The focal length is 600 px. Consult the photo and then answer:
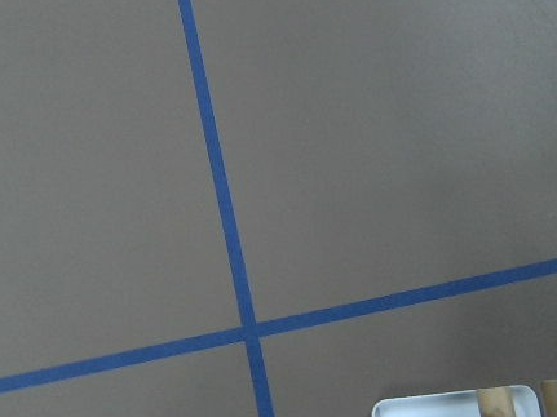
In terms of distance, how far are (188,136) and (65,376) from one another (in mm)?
190

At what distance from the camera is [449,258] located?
16.61 inches

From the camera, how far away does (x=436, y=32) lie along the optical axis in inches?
18.96

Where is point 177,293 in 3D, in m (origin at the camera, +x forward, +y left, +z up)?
(0.413, 0.070, -0.059)

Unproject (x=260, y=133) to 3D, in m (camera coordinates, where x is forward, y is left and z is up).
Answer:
(0.452, 0.014, 0.056)

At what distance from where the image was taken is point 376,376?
39.6 cm

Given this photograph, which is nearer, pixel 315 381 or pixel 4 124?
pixel 315 381

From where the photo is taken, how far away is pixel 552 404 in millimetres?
292

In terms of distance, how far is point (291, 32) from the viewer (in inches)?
18.94

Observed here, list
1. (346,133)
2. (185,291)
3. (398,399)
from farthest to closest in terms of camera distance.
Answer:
(346,133) → (185,291) → (398,399)

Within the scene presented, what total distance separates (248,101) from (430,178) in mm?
148

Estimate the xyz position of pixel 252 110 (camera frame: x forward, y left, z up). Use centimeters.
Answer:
(45.8, 2.0, 7.5)

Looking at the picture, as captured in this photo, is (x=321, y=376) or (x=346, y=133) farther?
(x=346, y=133)

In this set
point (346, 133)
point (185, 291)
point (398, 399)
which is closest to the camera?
point (398, 399)

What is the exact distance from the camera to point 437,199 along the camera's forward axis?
0.436 m

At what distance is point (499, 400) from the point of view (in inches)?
10.29

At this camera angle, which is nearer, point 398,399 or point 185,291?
point 398,399

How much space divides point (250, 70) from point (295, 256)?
0.501ft

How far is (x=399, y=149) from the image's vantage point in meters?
0.449

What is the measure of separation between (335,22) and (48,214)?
0.266 meters

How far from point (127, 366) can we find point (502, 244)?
27.2 cm

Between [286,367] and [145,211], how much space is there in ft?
0.489

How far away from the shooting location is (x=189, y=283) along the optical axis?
0.415 m
